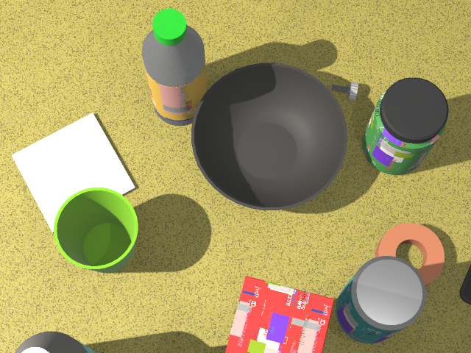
Depth of pixel (294, 104) from the viewer? Around 0.918 m.
Are the camera and the can located at (380, 299) separated by more than 1 m? Write 1 for yes and 0 for no. 0
What is the true 3D distance from the can located at (380, 299) to the bowl located at (269, 136)? Around 0.243 m.
distance camera pixel (306, 145) Around 0.917 m.
What's the camera depth reading for pixel (369, 309)? Around 0.751 m.
What's the depth of the cup located at (96, 230) in this frame? Around 0.890 m.
The bowl located at (269, 136) is how far from the camera? Around 0.921 m.
Tell me how far into the scene pixel (336, 281) sits, measured from the camera. Around 0.881 m.
